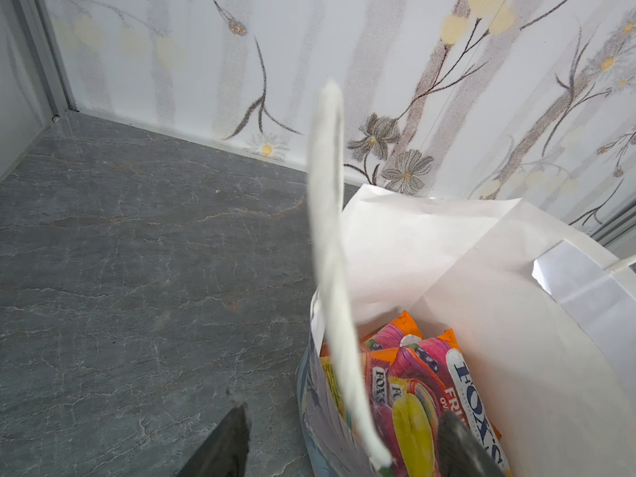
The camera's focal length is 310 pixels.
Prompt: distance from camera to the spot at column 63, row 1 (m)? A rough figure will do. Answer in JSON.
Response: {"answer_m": 0.43}

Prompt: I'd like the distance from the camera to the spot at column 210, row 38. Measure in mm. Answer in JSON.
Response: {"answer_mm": 462}

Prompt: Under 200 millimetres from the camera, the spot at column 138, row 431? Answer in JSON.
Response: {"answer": false}

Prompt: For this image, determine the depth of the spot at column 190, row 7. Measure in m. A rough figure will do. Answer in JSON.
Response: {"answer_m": 0.44}

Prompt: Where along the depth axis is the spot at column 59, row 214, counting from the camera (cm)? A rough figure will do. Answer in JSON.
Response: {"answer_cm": 39}

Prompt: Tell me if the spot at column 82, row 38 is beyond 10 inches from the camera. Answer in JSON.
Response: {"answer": true}

